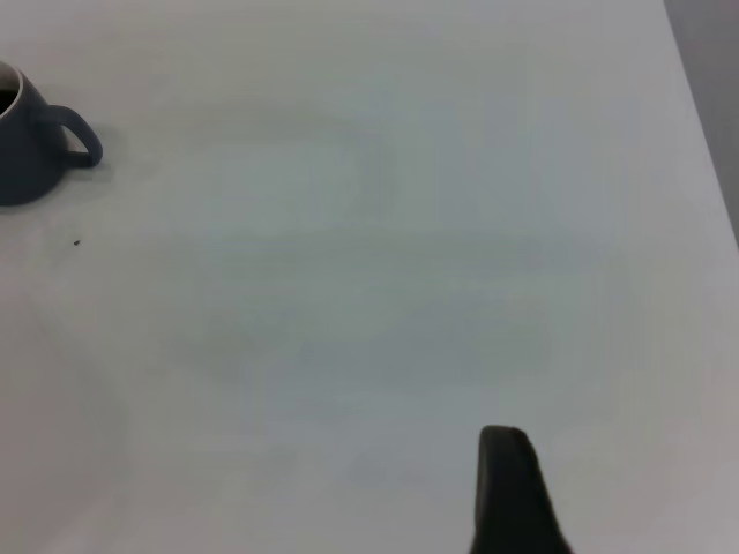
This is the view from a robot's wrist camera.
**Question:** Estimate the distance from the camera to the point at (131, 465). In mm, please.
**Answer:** About 464 millimetres.

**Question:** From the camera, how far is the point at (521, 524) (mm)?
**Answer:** About 92 millimetres.

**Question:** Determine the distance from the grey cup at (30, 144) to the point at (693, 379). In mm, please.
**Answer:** About 513 millimetres.

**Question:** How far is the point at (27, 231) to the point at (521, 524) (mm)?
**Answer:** About 543 millimetres.

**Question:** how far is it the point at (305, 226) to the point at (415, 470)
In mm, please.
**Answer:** About 208 millimetres.

